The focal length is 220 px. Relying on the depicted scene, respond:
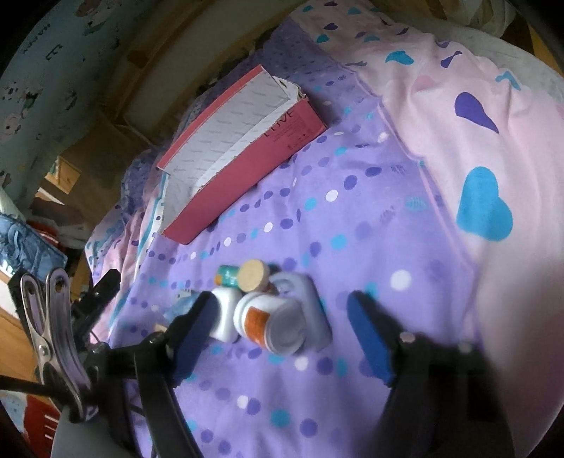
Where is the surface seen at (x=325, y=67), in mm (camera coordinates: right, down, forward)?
(72, -287, 278)

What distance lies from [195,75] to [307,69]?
4.073ft

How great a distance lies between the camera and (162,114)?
1315 mm

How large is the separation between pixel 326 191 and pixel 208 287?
0.539 ft

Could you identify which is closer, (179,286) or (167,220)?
(179,286)

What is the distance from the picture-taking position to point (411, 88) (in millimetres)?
144

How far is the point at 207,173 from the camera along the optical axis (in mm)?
384

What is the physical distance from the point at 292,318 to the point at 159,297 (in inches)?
9.61

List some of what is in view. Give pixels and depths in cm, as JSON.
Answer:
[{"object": "white jar", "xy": [226, 312], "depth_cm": 16.9}, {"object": "bedspread", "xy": [353, 218], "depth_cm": 13.7}, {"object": "orange label", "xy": [256, 325], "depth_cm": 12.1}, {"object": "tan cap", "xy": [252, 275], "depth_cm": 17.4}]

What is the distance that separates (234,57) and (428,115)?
4.510 feet

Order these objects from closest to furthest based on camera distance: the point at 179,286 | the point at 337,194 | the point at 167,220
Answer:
the point at 337,194, the point at 179,286, the point at 167,220

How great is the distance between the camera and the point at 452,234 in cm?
8.4

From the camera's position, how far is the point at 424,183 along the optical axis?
0.11 metres

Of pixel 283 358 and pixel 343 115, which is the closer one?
pixel 283 358

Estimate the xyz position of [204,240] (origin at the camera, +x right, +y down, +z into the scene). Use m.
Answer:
(-0.109, 0.003, 0.288)

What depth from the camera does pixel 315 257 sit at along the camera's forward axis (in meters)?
0.15

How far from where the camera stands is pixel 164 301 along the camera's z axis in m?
0.27

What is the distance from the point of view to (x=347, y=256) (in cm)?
13.0
